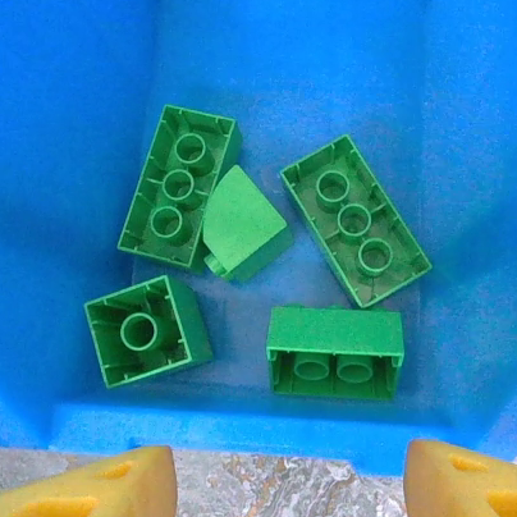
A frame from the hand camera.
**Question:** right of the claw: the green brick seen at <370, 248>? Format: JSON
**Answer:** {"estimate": true}

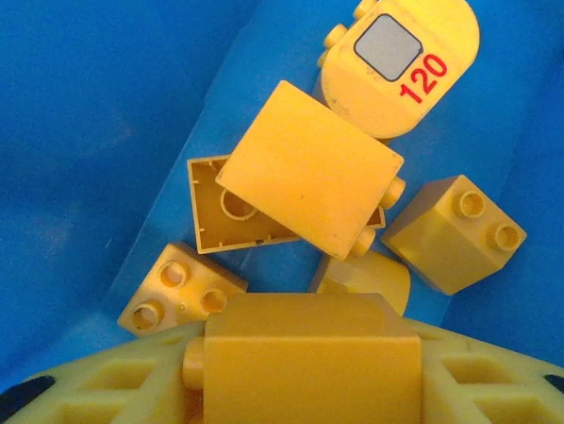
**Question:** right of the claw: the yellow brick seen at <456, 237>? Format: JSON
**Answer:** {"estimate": true}

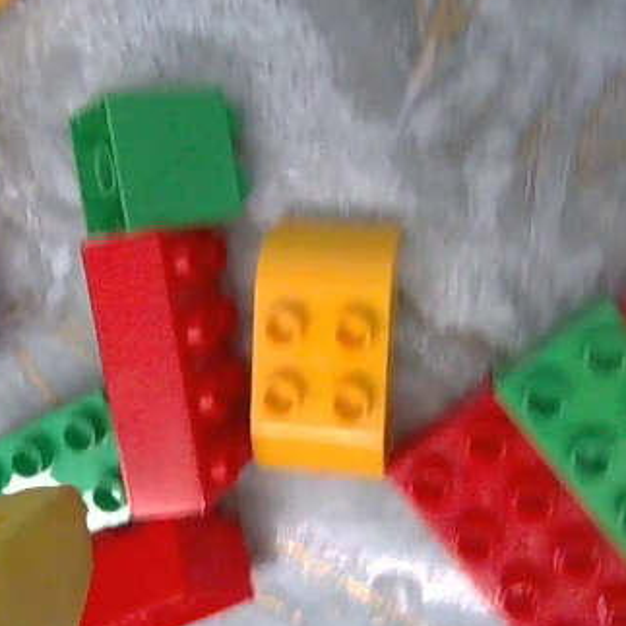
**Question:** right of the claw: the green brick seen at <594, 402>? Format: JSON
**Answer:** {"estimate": true}

